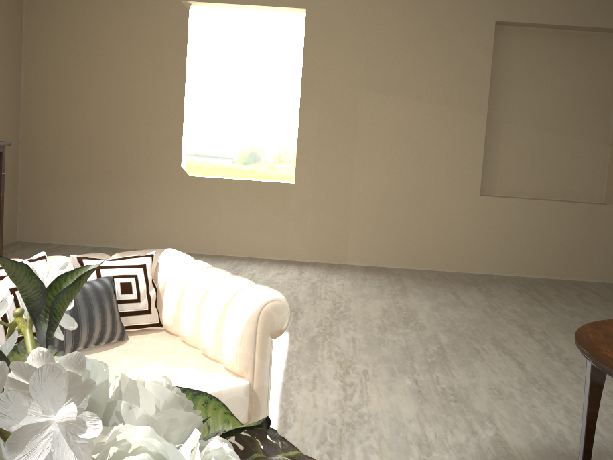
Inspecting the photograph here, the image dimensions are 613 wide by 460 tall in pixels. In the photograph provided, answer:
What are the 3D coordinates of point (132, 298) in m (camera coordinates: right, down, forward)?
(-0.49, 0.19, 1.69)

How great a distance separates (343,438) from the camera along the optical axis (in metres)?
1.93

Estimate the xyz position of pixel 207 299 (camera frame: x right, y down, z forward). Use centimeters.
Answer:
(-26, 18, 159)

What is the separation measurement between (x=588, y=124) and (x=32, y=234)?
4.49 meters

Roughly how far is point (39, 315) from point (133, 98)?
4.32m

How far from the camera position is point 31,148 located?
4606mm

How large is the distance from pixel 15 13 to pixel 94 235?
1769mm

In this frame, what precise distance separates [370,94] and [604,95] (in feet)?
6.11

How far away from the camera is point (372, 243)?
467cm

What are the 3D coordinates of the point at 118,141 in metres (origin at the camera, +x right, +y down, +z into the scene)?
(-1.47, -0.69, 4.58)

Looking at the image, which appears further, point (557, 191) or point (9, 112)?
point (557, 191)

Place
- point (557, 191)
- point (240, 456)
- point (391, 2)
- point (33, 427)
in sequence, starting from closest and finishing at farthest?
point (33, 427), point (240, 456), point (391, 2), point (557, 191)

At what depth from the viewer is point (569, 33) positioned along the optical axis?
14.9 ft

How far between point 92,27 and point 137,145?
97cm

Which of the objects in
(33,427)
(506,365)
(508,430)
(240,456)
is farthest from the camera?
(506,365)

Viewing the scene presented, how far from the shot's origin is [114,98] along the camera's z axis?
4538mm

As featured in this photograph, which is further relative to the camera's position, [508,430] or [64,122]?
[64,122]

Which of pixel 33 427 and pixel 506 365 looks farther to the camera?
pixel 506 365

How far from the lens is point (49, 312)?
0.48 m

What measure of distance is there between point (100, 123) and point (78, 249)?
0.98m

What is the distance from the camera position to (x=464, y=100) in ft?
14.8

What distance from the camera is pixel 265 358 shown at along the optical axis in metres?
1.49

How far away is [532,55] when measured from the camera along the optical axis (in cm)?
458
